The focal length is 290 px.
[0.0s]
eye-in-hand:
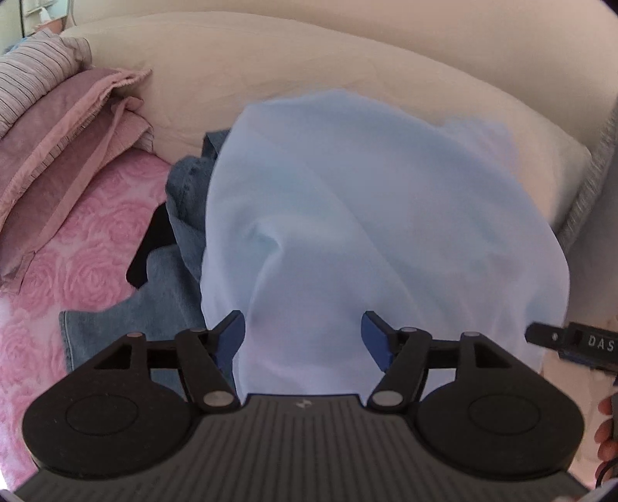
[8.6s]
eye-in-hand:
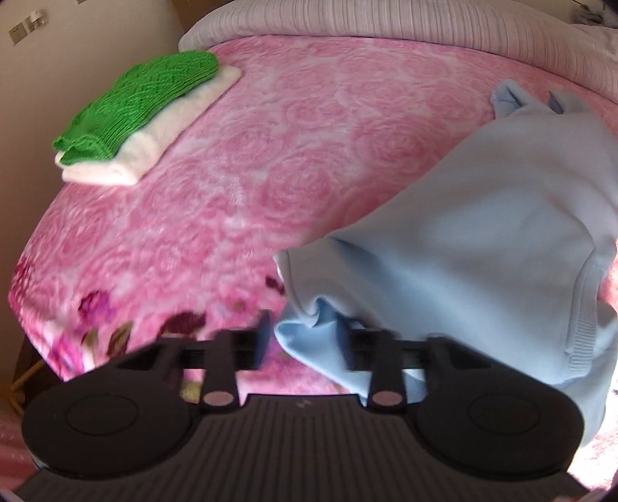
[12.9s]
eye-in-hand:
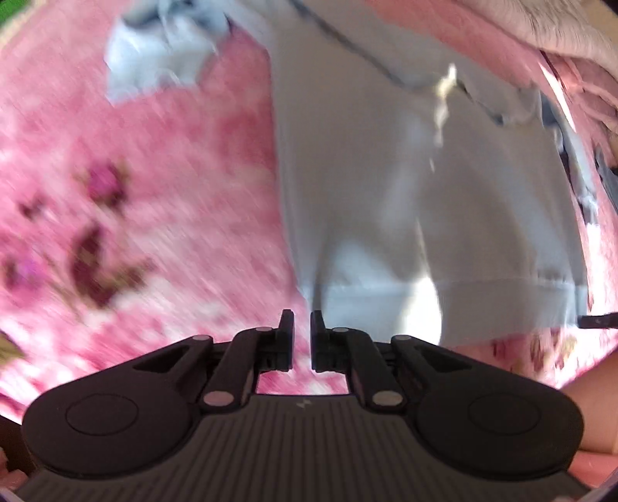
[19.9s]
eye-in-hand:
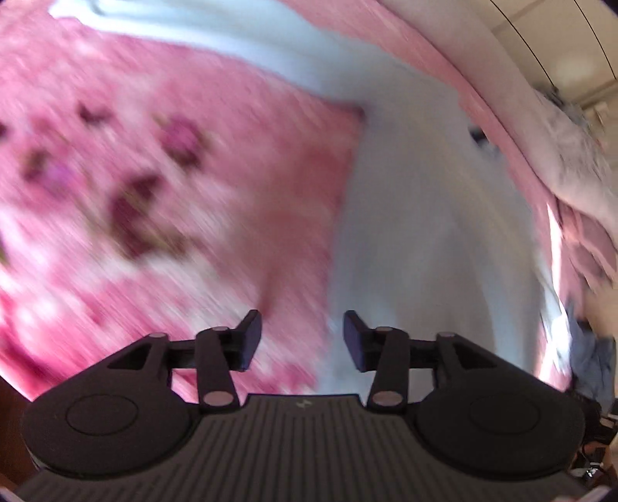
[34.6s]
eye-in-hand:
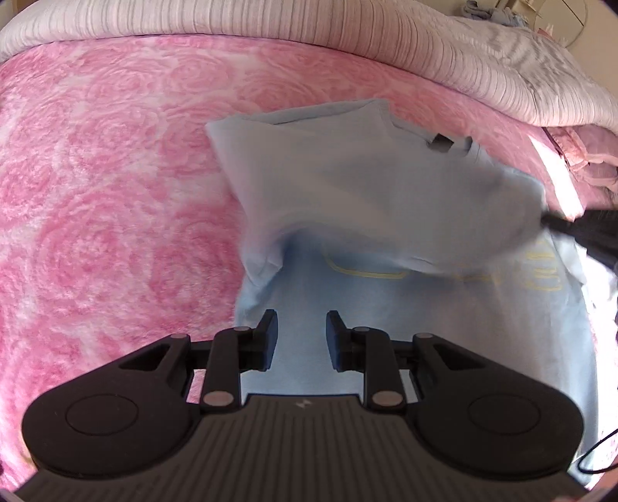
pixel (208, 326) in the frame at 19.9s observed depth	15 cm
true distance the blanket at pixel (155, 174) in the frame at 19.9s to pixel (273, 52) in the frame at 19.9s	17 cm
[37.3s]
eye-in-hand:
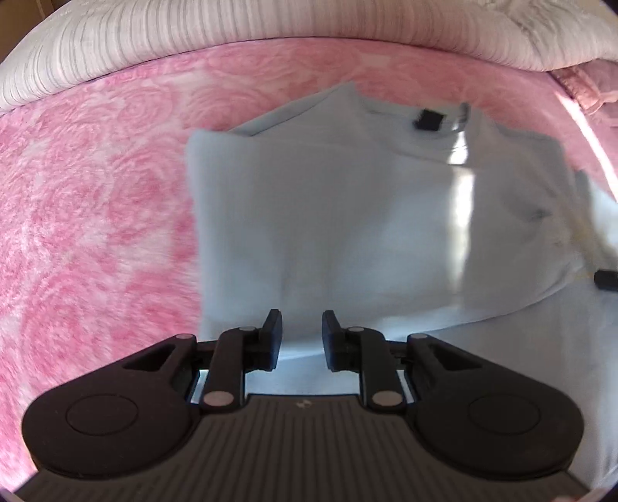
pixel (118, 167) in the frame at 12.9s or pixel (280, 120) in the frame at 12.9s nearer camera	pixel (118, 167) in the frame at 12.9s
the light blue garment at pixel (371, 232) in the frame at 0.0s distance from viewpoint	18 cm
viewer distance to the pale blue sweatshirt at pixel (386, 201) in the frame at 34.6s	26 cm
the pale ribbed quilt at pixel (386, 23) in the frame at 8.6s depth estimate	50 cm
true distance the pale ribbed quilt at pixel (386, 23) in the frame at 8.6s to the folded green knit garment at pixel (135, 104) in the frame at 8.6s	56 cm
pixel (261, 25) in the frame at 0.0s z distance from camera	35 cm
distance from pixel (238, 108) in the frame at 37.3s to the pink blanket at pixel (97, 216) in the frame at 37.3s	19 cm
